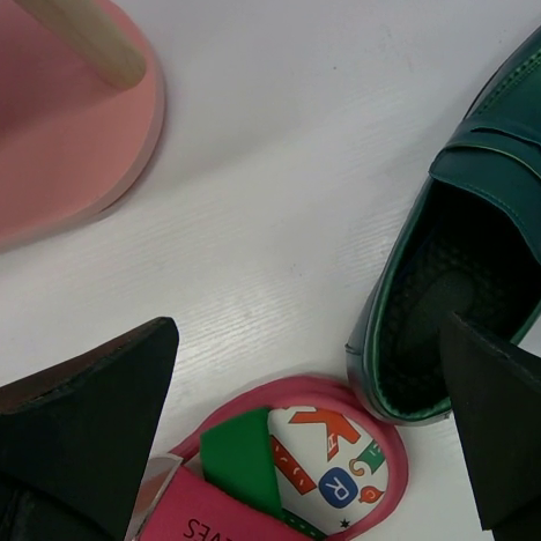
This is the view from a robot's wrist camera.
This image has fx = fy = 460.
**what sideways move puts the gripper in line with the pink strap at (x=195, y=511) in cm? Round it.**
Something like 6 centimetres left.

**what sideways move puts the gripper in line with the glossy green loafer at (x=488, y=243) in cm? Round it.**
Something like 10 centimetres right.

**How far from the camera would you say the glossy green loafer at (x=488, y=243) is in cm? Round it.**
About 27 centimetres from the camera.

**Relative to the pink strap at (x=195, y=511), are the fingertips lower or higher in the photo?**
The fingertips are higher in the photo.

